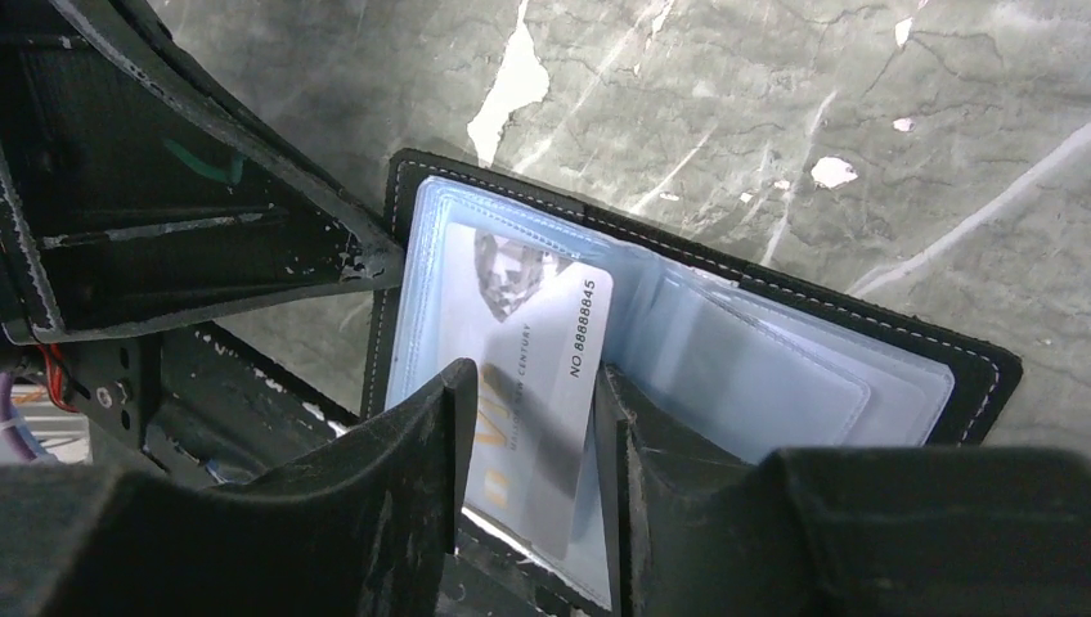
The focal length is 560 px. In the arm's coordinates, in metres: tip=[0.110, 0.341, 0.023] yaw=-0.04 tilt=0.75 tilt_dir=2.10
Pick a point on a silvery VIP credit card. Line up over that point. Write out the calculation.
Silvery VIP credit card: pixel (524, 305)
Spot straight below the gripper: (534, 375)
Error right in the picture: about -0.002 m
Error up in the picture: about 0.019 m
Picture right, in the arm's axes = (cos(yaw), sin(yaw)) = (cos(-0.04), sin(-0.04)) = (0.999, -0.040)
Picture up, in the arm's axes = (-sin(yaw), cos(yaw)) = (0.040, 0.999)
Move = error right * picture right + error up * picture up = -0.002 * (0.999, -0.040) + 0.019 * (0.040, 0.999) = (-0.001, 0.019) m
Target = tip + move = (0.110, 0.341) + (-0.001, 0.019) = (0.109, 0.360) m
Distance to move = sqrt((-0.001)^2 + 0.019^2) = 0.019 m
Lined up already (within 0.02 m)? 0.019 < 0.02, so yes
